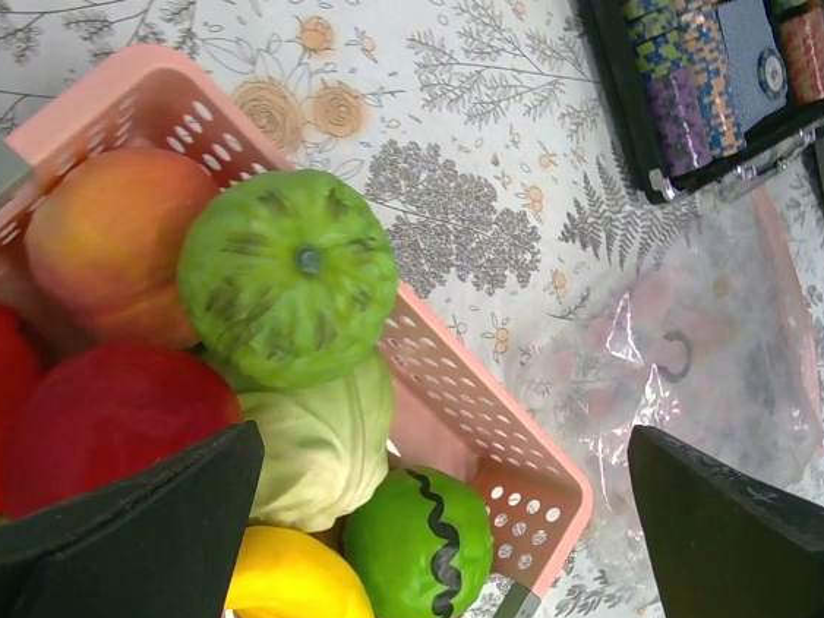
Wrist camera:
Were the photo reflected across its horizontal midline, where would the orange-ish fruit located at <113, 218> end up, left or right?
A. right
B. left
B
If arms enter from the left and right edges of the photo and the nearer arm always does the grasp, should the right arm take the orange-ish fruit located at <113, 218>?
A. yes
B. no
B
